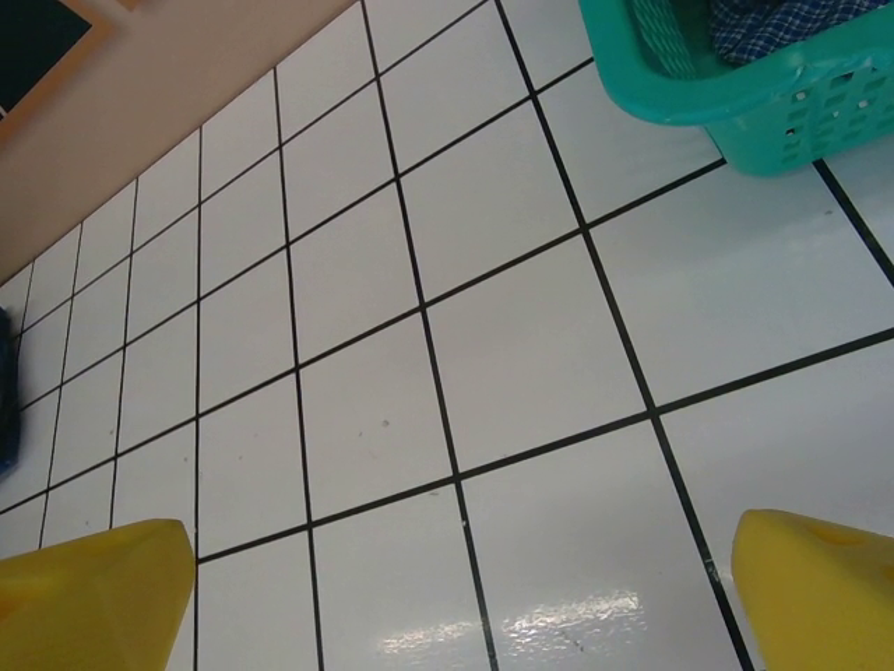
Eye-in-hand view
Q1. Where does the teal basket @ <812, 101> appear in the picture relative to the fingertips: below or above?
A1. above

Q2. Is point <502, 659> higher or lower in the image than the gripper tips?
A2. lower

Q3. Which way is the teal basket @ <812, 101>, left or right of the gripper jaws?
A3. right

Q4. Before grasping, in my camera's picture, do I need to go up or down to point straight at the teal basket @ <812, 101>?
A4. up

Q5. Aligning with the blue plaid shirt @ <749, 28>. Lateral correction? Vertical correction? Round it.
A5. 14 centimeters right, 9 centimeters up

